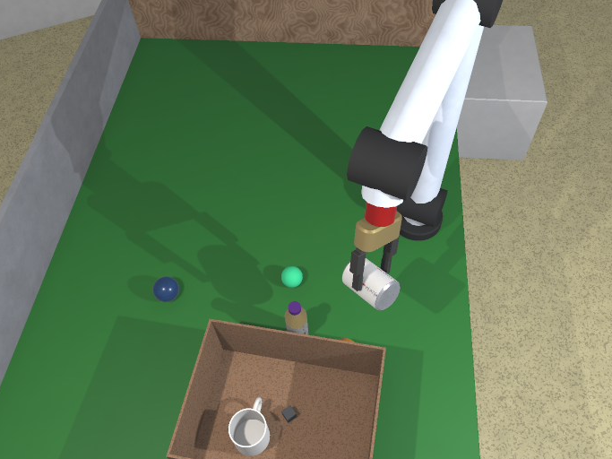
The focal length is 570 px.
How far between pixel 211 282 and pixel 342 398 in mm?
468

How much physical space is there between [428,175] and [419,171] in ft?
1.206

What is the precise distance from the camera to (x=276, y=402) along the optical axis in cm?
134.4

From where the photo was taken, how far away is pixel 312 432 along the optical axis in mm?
1303

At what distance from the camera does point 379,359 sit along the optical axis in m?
1.279

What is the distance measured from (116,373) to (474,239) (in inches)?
68.51

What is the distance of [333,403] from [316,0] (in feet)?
4.351

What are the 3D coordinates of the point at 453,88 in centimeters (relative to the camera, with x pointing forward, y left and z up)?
(120.7, -31.6, 30.1)

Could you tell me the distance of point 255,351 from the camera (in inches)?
54.87

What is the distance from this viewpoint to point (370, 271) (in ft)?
3.938

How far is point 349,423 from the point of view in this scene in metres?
1.310

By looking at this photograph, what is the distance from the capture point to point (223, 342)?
1.385 meters

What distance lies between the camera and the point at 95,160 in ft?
5.902

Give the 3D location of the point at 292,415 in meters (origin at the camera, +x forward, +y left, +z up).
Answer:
(1.302, 0.030, -0.425)

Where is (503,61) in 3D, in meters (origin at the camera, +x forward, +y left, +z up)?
(2.665, -0.931, 0.793)

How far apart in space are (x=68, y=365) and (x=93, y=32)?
1.009 metres

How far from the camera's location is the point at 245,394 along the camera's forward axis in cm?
135.9
